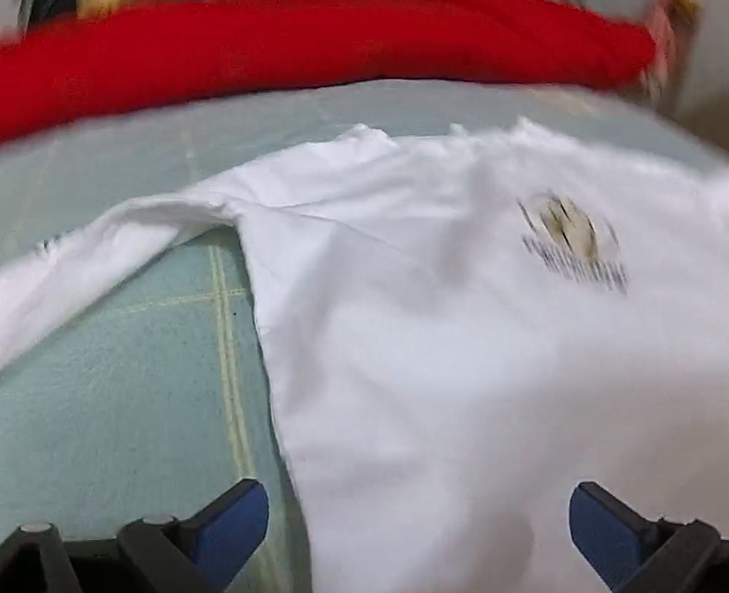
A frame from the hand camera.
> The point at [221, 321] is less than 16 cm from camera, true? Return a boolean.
False
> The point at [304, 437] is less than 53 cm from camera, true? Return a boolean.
True
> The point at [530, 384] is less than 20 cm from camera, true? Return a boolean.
False
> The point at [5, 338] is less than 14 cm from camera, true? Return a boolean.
False
